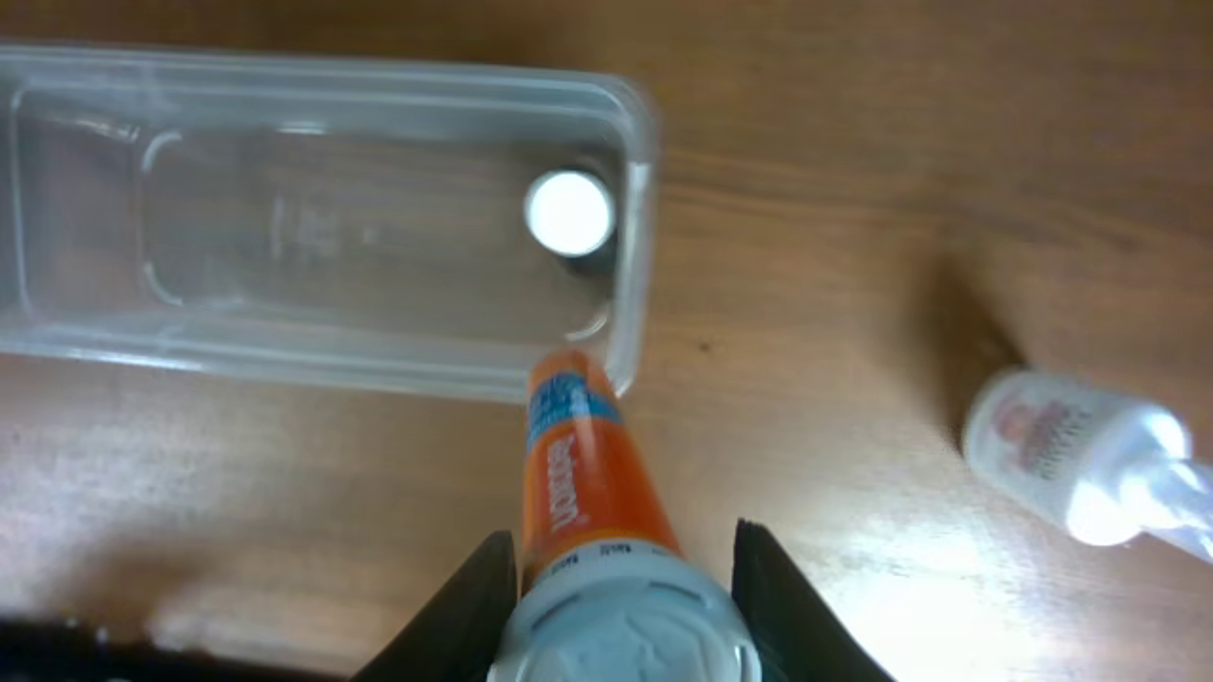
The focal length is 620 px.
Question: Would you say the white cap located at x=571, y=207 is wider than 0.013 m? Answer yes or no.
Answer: Yes

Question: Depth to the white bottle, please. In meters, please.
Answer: 0.258

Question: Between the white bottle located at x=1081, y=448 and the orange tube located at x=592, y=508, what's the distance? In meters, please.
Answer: 0.264

